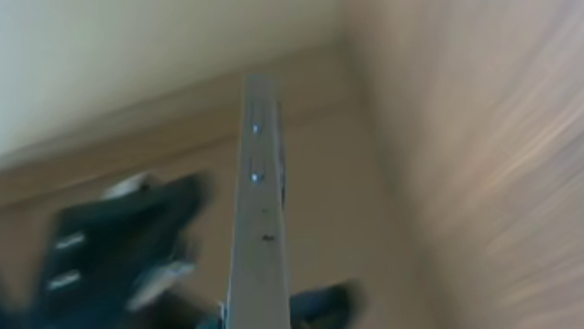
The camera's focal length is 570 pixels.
Distance of the spot at (570, 107) from the lens?
Answer: 12.7 inches.
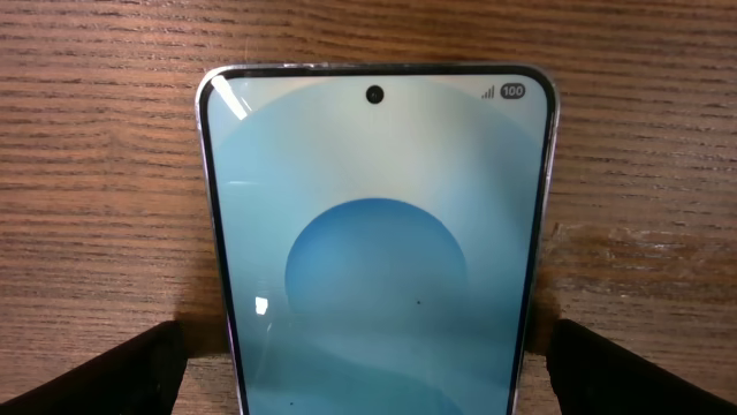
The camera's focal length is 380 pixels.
Distance of the spot at (408, 185) from the lens?
Answer: 3.3 inches.
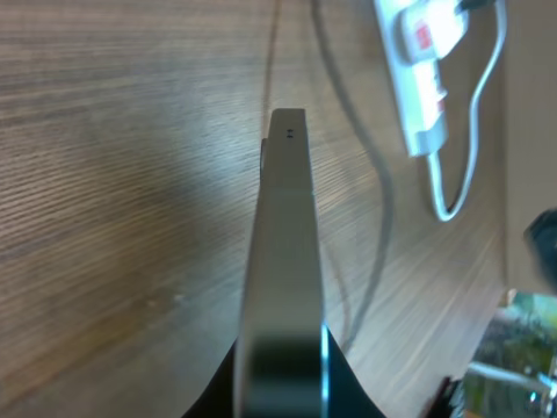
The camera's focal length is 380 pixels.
Distance of the spot at (100, 168) from the lens?
Answer: 6.5 inches.
